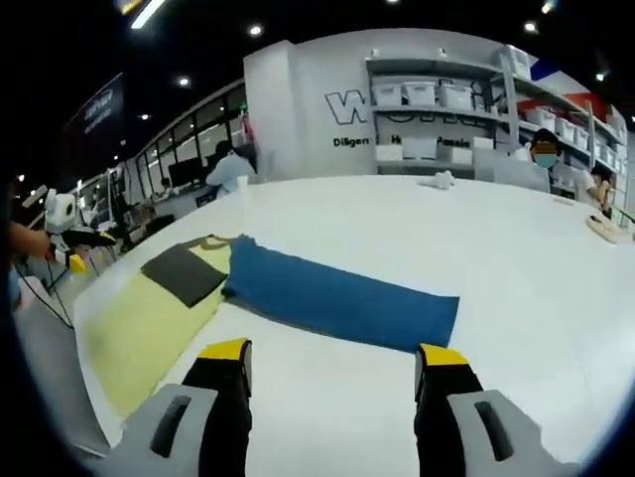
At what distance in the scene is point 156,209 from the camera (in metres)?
2.20

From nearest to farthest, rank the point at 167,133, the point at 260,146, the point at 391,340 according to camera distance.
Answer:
the point at 391,340 → the point at 260,146 → the point at 167,133

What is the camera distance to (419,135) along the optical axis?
6.786ft

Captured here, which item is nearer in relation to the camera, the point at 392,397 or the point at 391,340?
the point at 392,397

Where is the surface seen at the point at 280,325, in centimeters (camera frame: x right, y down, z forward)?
(-5.6, 8.9, 22.7)

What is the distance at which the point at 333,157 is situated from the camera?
2530mm

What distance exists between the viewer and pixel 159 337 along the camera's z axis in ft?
0.67

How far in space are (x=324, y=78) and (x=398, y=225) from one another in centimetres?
264.6

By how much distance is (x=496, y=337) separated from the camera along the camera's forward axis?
0.16m

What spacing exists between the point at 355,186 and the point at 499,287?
2.130ft

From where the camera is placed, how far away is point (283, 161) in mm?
2487

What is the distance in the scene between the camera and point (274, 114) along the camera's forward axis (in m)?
2.21

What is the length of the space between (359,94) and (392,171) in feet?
3.47

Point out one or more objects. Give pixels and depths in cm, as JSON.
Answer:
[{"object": "bench", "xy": [496, 278], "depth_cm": 23.3}]

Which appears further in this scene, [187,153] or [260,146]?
[187,153]

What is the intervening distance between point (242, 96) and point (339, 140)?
213.3 cm

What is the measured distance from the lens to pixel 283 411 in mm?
134

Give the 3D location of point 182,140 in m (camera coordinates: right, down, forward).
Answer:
(-3.410, -2.503, 3.509)
